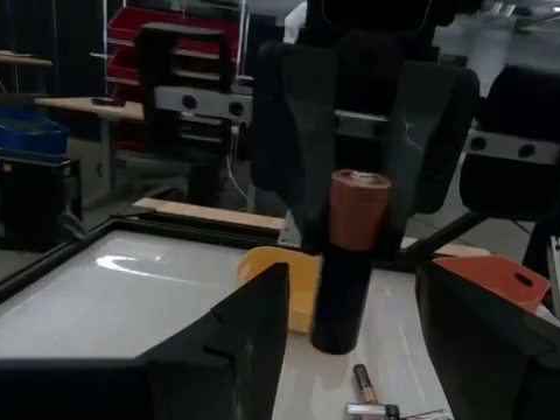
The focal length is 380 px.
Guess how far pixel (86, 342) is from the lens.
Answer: About 15.8 in.
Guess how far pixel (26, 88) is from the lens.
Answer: About 144.5 in.
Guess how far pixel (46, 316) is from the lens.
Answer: About 17.1 in.
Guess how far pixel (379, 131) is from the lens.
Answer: About 6.0 in.
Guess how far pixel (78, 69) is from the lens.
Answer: About 147.3 in.
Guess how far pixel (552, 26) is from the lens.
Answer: About 153.9 in.
